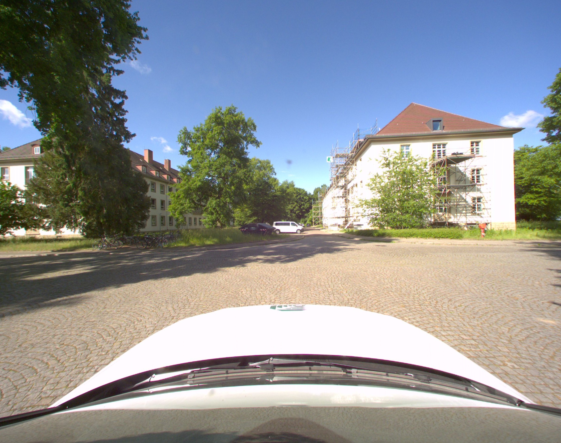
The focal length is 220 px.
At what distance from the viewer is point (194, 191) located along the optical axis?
3639 centimetres

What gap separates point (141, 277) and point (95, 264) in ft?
16.9

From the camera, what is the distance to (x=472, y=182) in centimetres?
2620

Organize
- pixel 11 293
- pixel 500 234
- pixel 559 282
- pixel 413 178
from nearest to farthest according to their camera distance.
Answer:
1. pixel 559 282
2. pixel 11 293
3. pixel 500 234
4. pixel 413 178

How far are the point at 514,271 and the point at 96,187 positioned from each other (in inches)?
1353

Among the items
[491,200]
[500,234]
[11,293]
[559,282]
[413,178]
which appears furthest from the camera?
[491,200]

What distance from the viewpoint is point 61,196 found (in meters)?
20.5

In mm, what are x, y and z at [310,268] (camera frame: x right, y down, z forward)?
(993, 1536, 7149)

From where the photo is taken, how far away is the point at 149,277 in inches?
265

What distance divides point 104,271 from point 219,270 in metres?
4.38

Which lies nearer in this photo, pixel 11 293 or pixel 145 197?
pixel 11 293

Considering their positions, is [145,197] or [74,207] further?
[145,197]

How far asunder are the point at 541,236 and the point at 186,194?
133ft

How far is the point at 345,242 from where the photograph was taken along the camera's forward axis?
1665cm

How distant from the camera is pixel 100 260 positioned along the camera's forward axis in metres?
11.1

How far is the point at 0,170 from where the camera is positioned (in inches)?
1294

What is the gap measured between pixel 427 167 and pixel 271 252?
20.1 m

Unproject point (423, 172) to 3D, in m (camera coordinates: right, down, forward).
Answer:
(14.92, -5.00, 22.14)

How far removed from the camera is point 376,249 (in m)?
11.4

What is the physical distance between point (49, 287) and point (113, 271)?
1.91 metres

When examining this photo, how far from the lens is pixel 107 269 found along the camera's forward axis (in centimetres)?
853

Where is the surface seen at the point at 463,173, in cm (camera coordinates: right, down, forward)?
(2255, -580, 2624)
